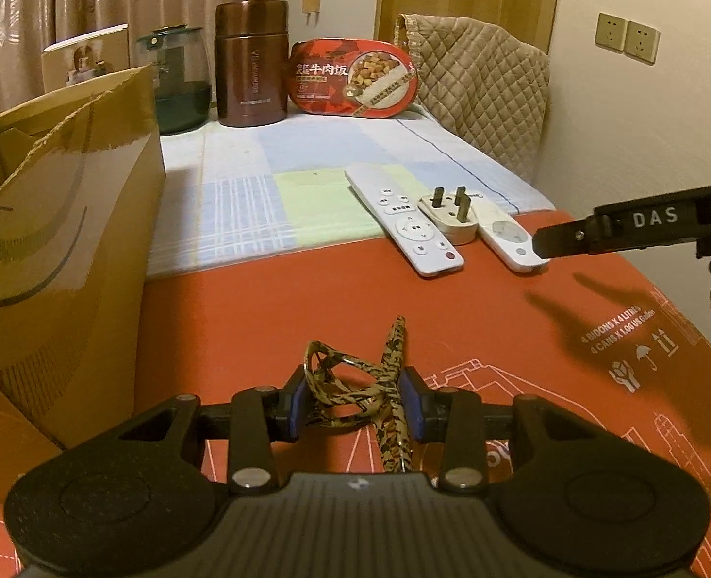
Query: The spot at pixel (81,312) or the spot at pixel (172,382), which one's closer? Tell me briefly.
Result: I'd say the spot at pixel (81,312).
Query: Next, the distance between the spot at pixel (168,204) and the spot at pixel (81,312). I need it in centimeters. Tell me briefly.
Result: About 21.9 centimetres.
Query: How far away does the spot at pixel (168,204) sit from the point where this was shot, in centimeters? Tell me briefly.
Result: I'd say 30.3 centimetres.
